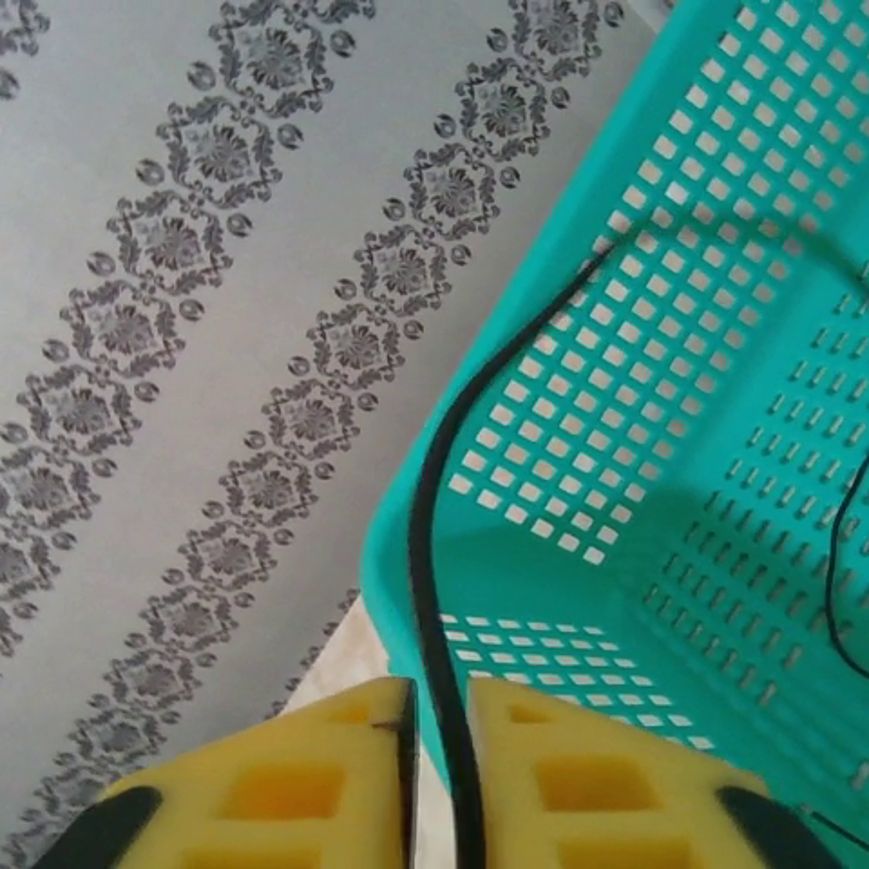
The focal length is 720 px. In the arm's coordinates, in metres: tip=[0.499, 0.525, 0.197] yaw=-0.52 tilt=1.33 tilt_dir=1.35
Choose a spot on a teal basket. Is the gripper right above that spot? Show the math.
Teal basket: pixel (650, 471)
Where the gripper would land: right of the picture
Offset right in the picture ≈ -0.046 m
Offset up in the picture ≈ 0.155 m
Picture right, in the arm's axes = (cos(yaw), sin(yaw)) = (cos(-0.52), sin(-0.52)) = (0.868, -0.497)
Picture up, in the arm's axes = (-sin(yaw), cos(yaw)) = (0.497, 0.868)
Move = offset right * picture right + offset up * picture up = -0.046 * (0.868, -0.497) + 0.155 * (0.497, 0.868) = (0.037, 0.157) m
New position = tip + move = (0.499, 0.525) + (0.037, 0.157) = (0.536, 0.682) m
Length of the move = sqrt(0.037^2 + 0.157^2) = 0.161 m
Lined up (within 0.02 m)? 0.161 >= 0.02, so no
